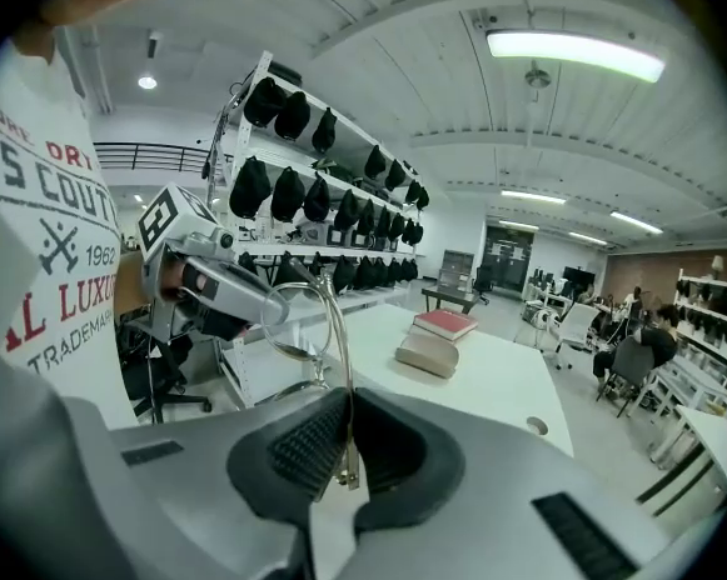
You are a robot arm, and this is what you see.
which nearer the spot at pixel [478, 280] vs the spot at pixel [478, 139]: the spot at pixel [478, 139]
the spot at pixel [469, 175] camera distance: 3.35 m
how much farther the spot at pixel [441, 229] is than the spot at pixel [407, 223]: 3.36 m
farther from lens, the spot at pixel [389, 154] or the spot at pixel [195, 280]: the spot at pixel [389, 154]
estimated 3D distance, the spot at pixel [407, 223] to the spot at pixel [441, 229]: 3.98 m
